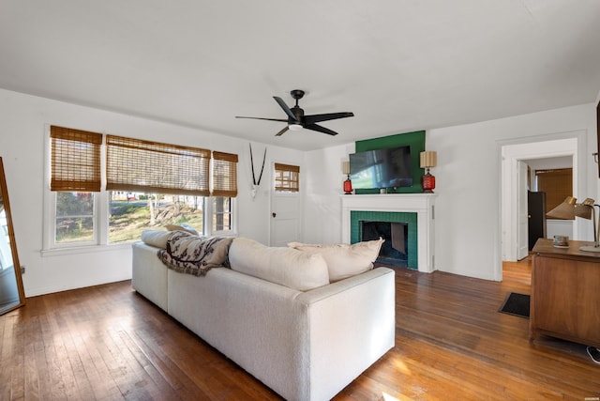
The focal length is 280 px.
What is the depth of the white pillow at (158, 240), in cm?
306.2
